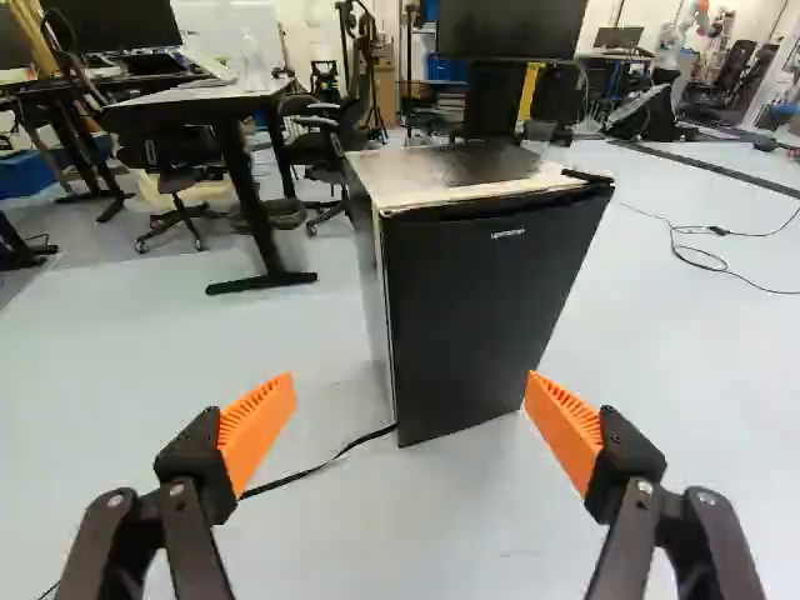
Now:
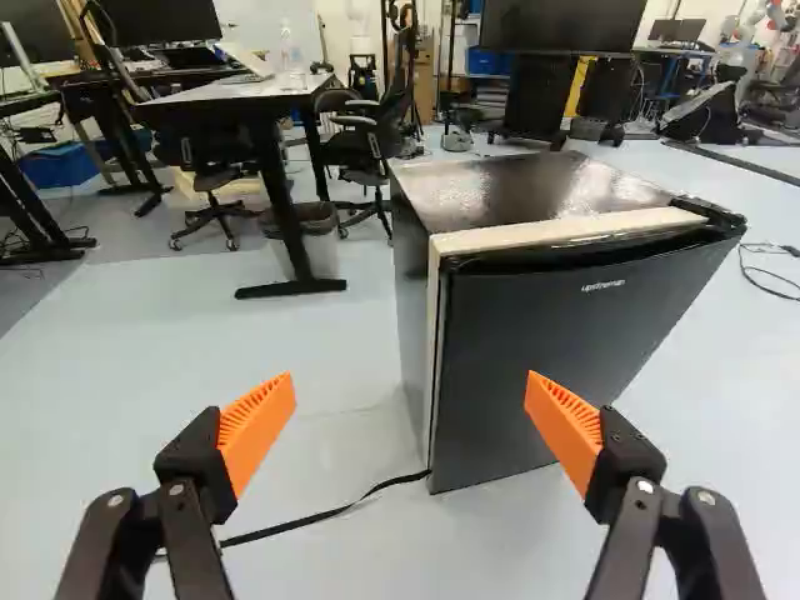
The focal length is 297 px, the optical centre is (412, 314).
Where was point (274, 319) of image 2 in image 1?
[246, 311]
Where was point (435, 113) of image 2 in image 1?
[399, 117]
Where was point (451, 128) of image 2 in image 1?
[414, 131]
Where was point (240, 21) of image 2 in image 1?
[200, 29]
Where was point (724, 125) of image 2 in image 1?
[663, 124]
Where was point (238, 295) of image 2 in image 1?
[209, 291]
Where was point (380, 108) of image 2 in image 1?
[341, 110]
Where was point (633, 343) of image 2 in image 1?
[547, 288]
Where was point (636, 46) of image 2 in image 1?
[581, 53]
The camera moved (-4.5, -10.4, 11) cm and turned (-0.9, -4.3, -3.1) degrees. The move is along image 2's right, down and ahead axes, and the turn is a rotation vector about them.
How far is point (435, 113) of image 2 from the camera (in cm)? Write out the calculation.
Same point in image 1: (399, 117)
Lens distortion: small
Without the rotation = (399, 117) rotated by (0.9, 4.3, 3.1) degrees = (432, 110)
Disparity in x = 432 − 435 = -3 px, too small to triangulate
Estimated depth ≈ 448.7 cm
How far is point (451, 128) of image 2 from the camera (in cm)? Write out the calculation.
Same point in image 1: (414, 131)
Lens distortion: small
Without the rotation = (414, 131) rotated by (0.9, 4.3, 3.1) degrees = (447, 125)
Disparity in x = 447 − 451 = -4 px, too small to triangulate
Estimated depth ≈ 403.8 cm
